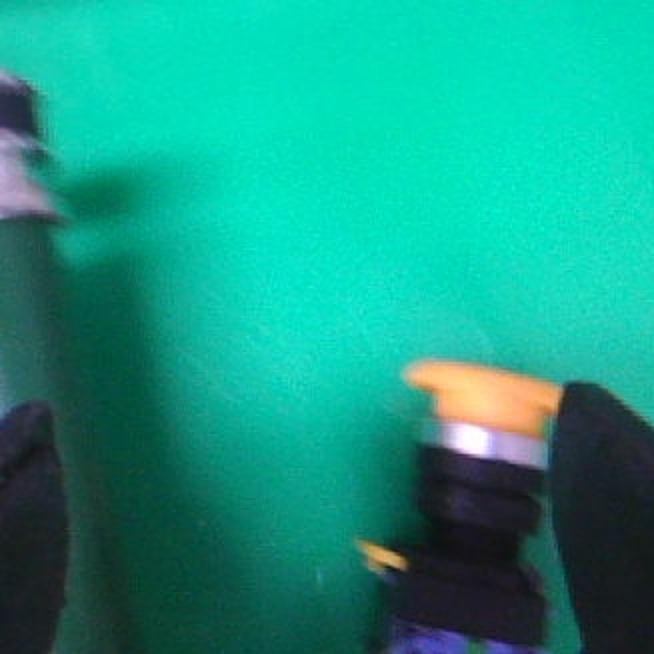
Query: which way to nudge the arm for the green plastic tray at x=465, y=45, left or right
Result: Right
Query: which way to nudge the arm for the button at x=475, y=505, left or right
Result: Right
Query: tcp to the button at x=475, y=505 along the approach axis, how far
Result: 70 millimetres
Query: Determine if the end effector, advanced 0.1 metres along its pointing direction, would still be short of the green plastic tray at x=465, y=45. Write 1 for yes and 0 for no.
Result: 1
